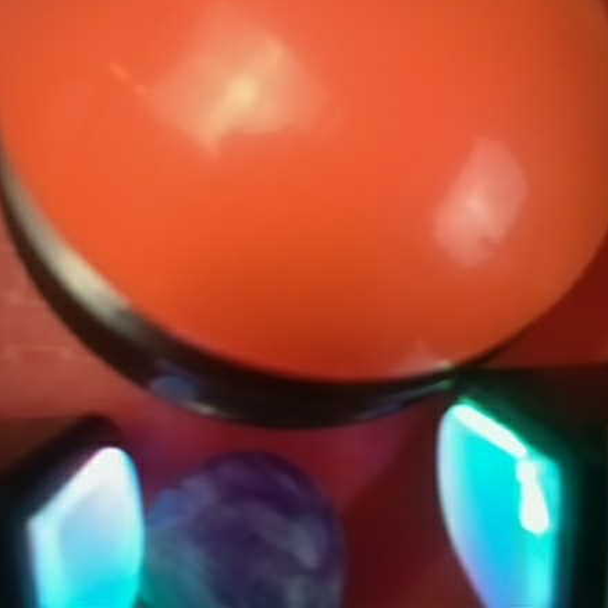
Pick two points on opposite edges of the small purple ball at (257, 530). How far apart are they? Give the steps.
Actual size ≈ 2.5 cm
Edges: (146, 530), (342, 530)
Size in pixels = 342 − 146 = 196 px
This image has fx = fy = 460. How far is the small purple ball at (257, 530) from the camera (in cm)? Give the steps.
Distance = focal length × actual size / size in pixels = 460 × 2.5 / 196 = 5.9 cm
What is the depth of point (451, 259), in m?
0.045
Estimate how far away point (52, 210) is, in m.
0.040
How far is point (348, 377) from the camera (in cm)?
4.5
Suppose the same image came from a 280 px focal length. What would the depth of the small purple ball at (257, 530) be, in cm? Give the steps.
Distance = focal length × actual size / size in pixels = 280 × 2.5 / 196 = 3.6 cm
